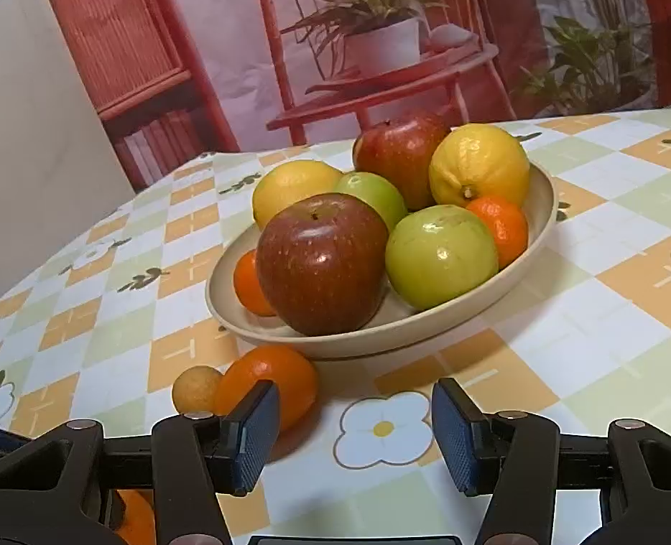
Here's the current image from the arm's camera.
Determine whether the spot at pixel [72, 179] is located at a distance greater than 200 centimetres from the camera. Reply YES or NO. NO
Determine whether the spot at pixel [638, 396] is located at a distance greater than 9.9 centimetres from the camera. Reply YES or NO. YES
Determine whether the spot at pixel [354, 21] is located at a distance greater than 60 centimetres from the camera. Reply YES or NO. YES
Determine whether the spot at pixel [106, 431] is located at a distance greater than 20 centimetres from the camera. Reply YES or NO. YES
